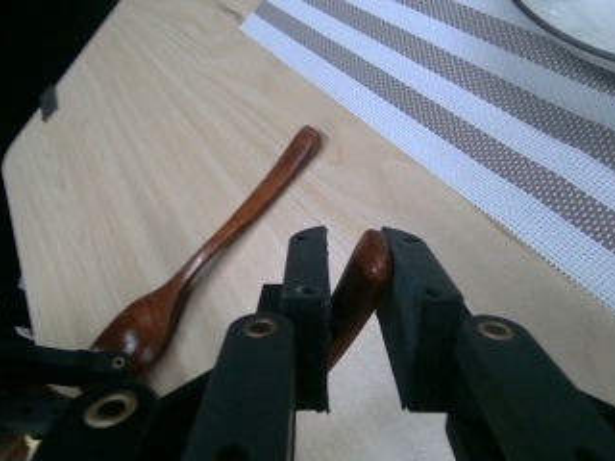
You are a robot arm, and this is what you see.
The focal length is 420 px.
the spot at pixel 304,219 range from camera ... 20.5 centimetres
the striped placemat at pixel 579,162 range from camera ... 14.6 centimetres
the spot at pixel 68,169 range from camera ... 35.3 centimetres
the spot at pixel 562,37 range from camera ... 13.1 centimetres
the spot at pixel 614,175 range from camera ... 14.0 centimetres
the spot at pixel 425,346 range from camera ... 7.4 centimetres
